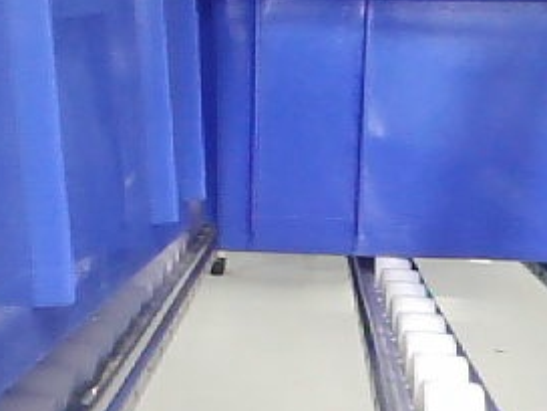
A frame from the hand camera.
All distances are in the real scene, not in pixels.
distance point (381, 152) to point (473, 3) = 10.3 cm
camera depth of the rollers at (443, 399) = 47.9 cm
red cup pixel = no red cup in view
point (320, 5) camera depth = 60.0 cm
